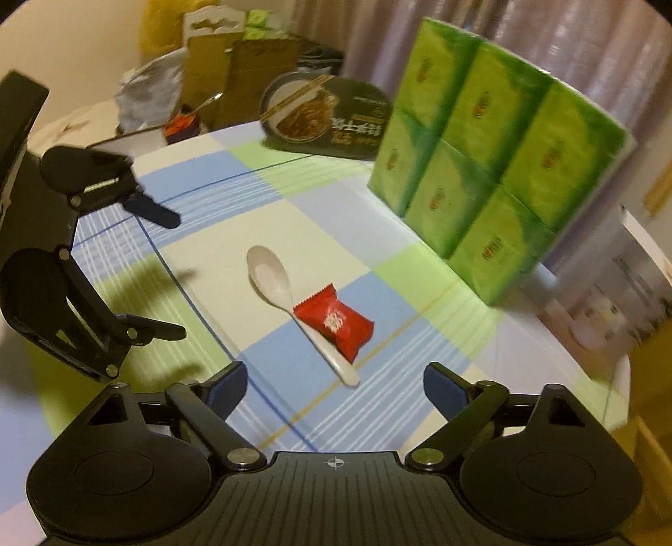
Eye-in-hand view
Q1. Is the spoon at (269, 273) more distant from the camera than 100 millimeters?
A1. yes

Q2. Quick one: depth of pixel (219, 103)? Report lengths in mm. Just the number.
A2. 897

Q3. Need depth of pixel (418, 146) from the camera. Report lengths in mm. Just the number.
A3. 338

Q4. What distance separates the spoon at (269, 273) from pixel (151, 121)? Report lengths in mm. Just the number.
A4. 960

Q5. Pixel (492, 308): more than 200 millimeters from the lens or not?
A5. yes

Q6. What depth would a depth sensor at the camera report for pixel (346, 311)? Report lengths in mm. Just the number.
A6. 262

